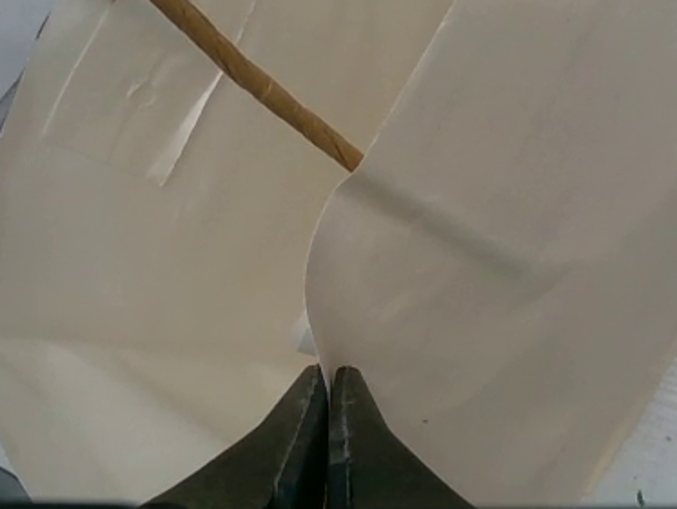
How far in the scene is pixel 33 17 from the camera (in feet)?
2.072

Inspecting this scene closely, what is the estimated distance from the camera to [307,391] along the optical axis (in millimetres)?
124

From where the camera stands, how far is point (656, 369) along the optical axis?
0.363 meters

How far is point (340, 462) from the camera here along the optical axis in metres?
0.092

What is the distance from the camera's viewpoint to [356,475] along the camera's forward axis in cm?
8.6

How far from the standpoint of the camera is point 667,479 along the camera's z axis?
357mm

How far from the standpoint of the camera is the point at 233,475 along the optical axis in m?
0.086

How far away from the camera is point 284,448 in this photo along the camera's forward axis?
9.6cm

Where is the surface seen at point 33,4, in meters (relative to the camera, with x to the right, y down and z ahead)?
(-0.264, -0.215, 0.635)

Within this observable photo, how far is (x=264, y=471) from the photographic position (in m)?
0.087
